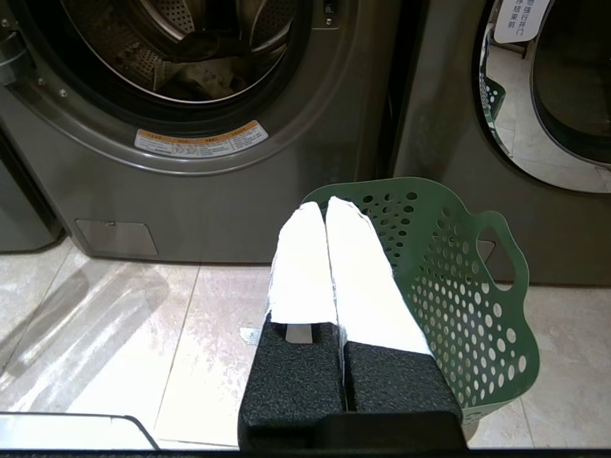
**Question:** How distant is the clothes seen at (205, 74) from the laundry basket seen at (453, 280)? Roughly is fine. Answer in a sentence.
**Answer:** The laundry basket seen at (453, 280) and the clothes seen at (205, 74) are 60cm apart.

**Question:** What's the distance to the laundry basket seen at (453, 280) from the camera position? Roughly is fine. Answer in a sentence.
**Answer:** The range from the camera to the laundry basket seen at (453, 280) is 72cm.

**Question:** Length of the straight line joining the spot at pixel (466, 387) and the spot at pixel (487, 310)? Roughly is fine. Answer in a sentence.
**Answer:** The 3D distance between the spot at pixel (466, 387) and the spot at pixel (487, 310) comes to 15cm.

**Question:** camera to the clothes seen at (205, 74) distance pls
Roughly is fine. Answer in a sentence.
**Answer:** Along the camera's viewing axis, the clothes seen at (205, 74) is 80cm out.

